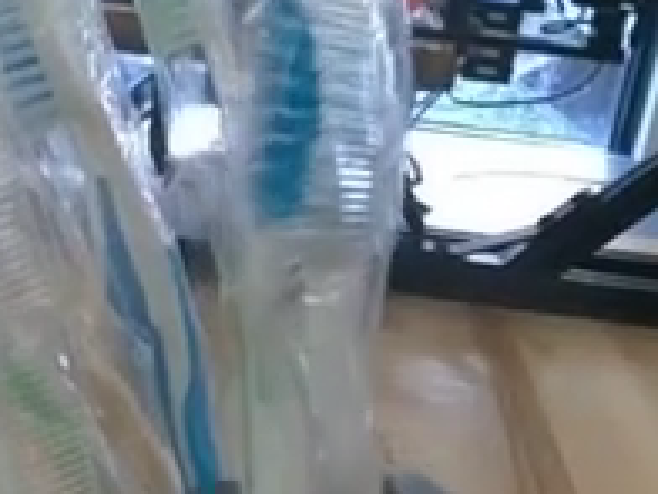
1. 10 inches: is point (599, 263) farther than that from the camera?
Yes
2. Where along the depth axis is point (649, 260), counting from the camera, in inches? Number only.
24.9
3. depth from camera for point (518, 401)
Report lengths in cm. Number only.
47.1
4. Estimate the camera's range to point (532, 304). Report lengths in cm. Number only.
58.7
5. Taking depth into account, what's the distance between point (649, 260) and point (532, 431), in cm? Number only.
22.5
